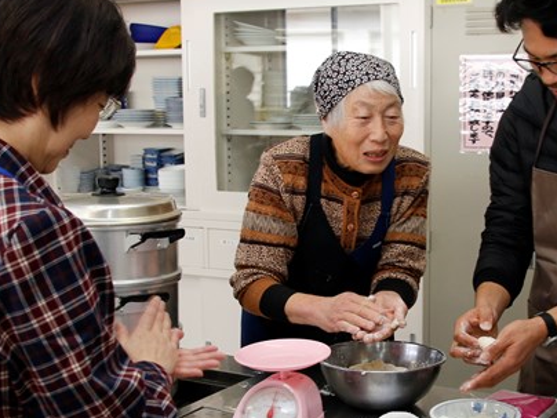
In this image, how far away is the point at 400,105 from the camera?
2.29 meters

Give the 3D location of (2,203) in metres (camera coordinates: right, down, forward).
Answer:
(-0.31, -0.01, 1.06)

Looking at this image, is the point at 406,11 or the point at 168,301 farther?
the point at 406,11

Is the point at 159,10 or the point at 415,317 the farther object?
the point at 159,10

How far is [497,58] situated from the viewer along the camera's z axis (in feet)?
10.9

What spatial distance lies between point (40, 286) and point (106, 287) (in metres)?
0.12

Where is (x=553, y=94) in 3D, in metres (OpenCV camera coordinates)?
(0.64, -0.27, 2.16)

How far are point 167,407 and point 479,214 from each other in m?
2.42

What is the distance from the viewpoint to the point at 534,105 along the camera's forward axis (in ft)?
7.32

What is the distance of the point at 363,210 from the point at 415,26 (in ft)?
4.51

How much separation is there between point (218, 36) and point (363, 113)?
1904 mm

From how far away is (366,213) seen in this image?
2.34m

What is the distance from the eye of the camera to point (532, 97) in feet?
7.35

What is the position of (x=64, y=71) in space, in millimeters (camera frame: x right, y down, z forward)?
(-259, -166, 1133)

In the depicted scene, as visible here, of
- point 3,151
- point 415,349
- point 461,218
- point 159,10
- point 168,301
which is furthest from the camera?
point 159,10

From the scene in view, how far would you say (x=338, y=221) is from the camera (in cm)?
232

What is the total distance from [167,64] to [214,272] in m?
1.22

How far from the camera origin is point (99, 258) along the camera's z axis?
1125 mm

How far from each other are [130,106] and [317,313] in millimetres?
2938

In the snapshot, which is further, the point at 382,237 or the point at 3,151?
the point at 382,237

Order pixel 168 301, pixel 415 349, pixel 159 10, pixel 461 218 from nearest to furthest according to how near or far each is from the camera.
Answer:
pixel 415 349 → pixel 168 301 → pixel 461 218 → pixel 159 10

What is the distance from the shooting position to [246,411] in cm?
179

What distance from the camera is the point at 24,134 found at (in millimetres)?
1159
